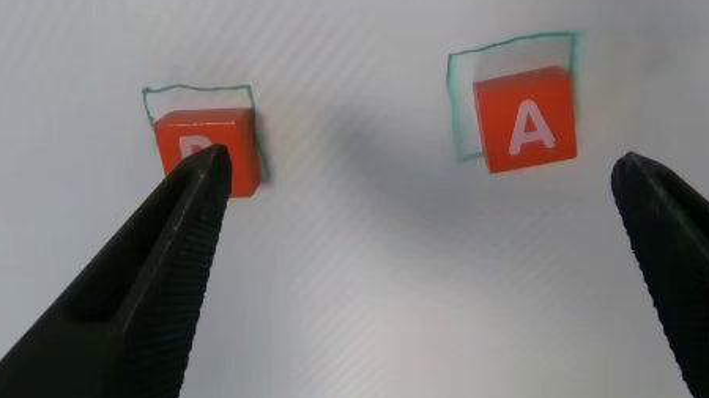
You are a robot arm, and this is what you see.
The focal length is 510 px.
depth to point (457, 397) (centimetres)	23.4
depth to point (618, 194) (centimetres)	11.6
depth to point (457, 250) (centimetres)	20.2
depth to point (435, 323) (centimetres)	21.8
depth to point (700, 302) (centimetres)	8.5
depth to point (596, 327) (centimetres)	21.2
